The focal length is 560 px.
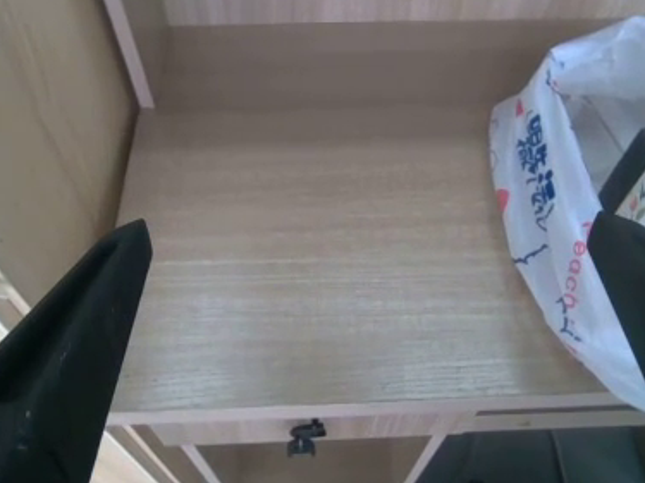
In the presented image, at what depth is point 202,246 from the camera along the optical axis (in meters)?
0.502

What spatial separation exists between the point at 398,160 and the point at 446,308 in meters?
0.169

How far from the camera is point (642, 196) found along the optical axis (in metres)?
0.410

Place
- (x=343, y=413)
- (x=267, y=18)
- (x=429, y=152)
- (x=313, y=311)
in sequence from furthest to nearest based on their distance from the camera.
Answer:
(x=267, y=18), (x=429, y=152), (x=313, y=311), (x=343, y=413)

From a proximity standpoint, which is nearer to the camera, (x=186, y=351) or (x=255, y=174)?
(x=186, y=351)

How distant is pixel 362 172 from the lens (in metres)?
0.559

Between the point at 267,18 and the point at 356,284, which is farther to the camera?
the point at 267,18

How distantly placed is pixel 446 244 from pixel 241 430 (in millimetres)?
248

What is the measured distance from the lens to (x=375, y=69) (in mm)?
651

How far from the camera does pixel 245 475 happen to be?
95.5 centimetres

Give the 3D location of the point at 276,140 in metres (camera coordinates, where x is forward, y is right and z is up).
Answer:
(0.581, -0.048, 0.102)

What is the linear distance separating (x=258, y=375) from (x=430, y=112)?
341mm

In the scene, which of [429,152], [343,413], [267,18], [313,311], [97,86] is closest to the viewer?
[343,413]

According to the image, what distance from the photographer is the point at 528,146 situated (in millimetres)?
496

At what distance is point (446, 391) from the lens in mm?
430

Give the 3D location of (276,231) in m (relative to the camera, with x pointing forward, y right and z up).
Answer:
(0.514, -0.043, 0.008)

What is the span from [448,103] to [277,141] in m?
0.191

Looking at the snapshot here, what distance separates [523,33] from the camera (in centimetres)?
69.6

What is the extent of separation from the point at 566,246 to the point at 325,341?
7.67 inches

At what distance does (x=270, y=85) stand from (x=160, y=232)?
222 mm

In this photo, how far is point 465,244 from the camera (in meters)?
0.512

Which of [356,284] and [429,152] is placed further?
[429,152]

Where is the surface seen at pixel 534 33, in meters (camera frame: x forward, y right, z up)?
(0.697, 0.254, 0.250)
